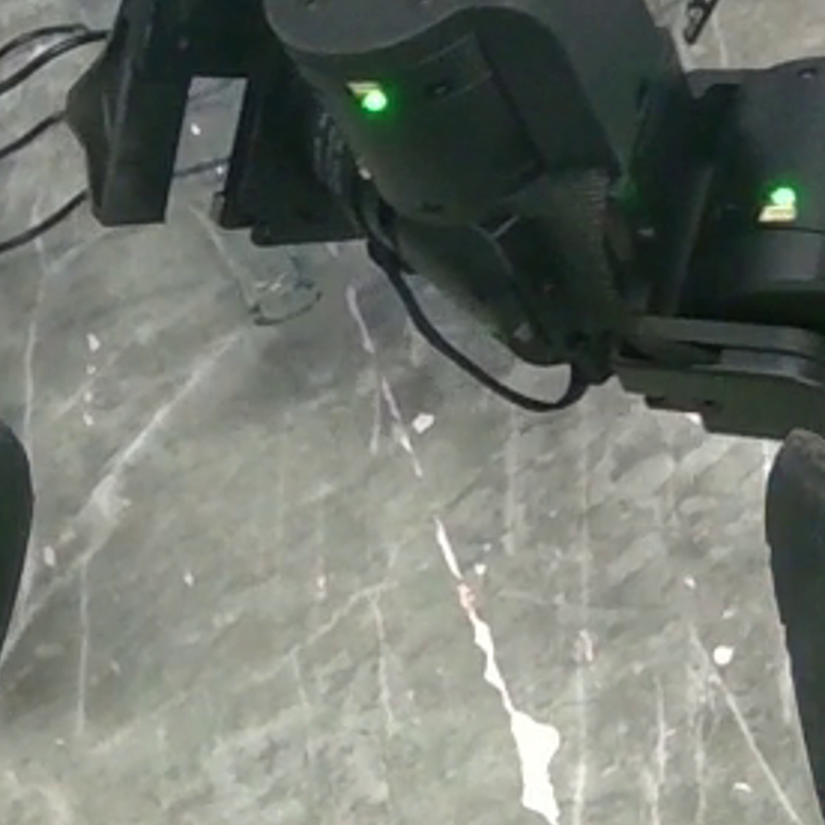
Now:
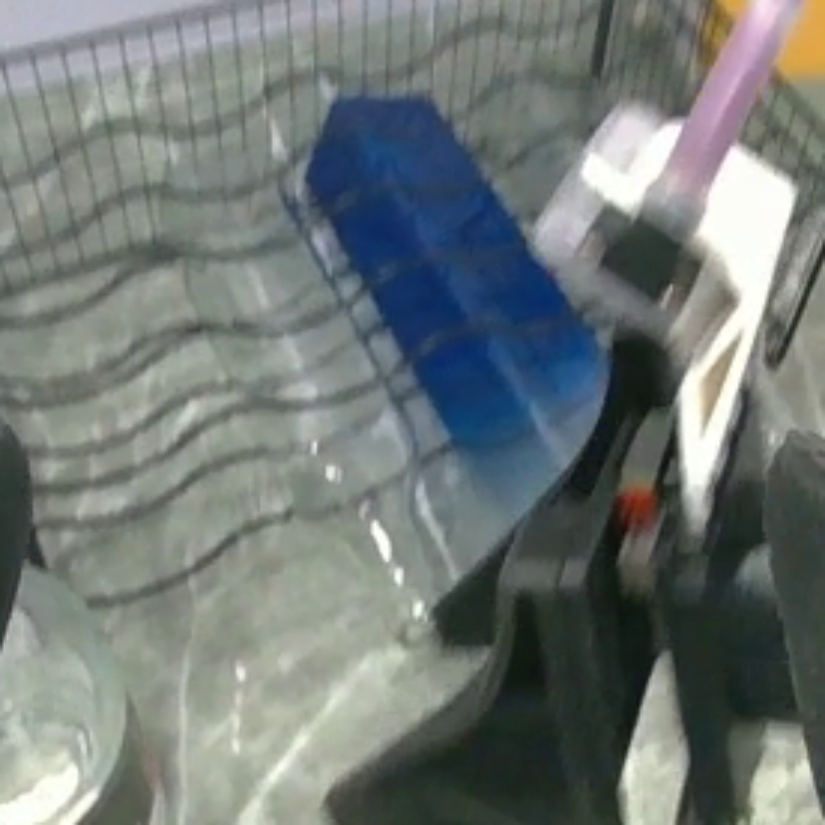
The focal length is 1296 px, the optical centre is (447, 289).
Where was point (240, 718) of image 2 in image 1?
[93, 391]
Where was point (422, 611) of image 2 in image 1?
[297, 285]
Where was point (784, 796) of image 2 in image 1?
[670, 484]
